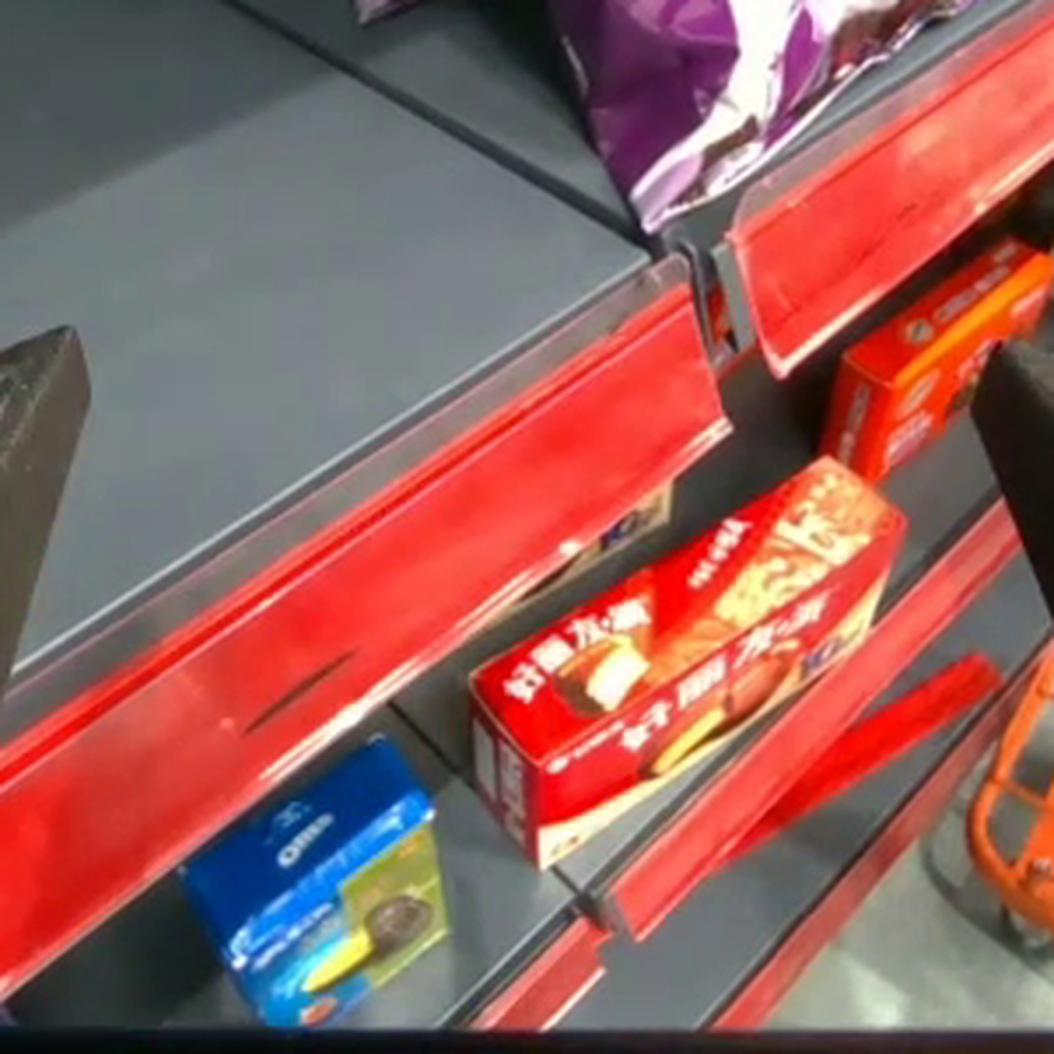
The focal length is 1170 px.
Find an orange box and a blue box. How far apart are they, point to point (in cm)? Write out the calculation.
Orange box: pixel (912, 369), depth ~ 69.6 cm
Blue box: pixel (313, 884), depth ~ 46.5 cm
Difference in the image plane ~ 40.0 cm
Depth difference = 69.6 - 46.5 = 23.1 cm
Straight-line distance = sqrt(difference in the image plane**2 + depth difference**2) = sqrt(40.0**2 + 23.1**2) = 46.2 cm
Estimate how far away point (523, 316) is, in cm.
26.0
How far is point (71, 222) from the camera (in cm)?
29.4
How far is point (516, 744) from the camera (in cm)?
53.1
